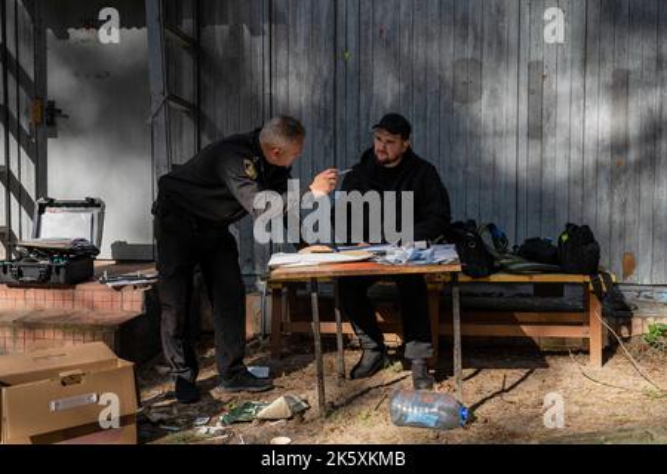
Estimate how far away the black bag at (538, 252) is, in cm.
547.3
